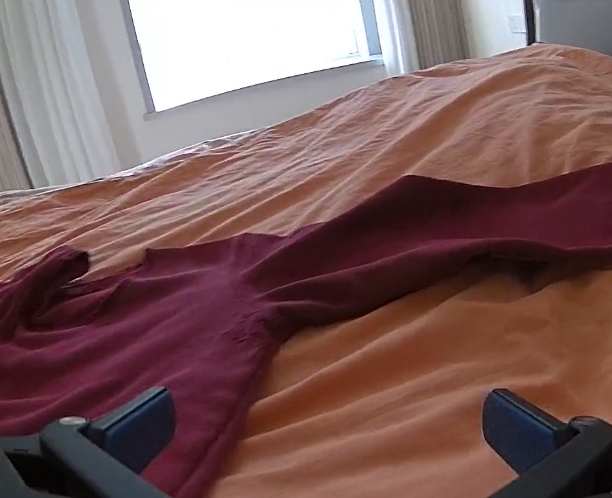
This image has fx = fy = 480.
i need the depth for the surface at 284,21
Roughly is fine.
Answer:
About 308 centimetres from the camera.
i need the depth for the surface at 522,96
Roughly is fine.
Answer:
About 53 centimetres from the camera.
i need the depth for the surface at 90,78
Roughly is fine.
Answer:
About 246 centimetres from the camera.
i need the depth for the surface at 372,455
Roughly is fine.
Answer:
About 18 centimetres from the camera.
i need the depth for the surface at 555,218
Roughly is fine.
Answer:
About 32 centimetres from the camera.
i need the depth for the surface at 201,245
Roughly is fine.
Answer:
About 46 centimetres from the camera.
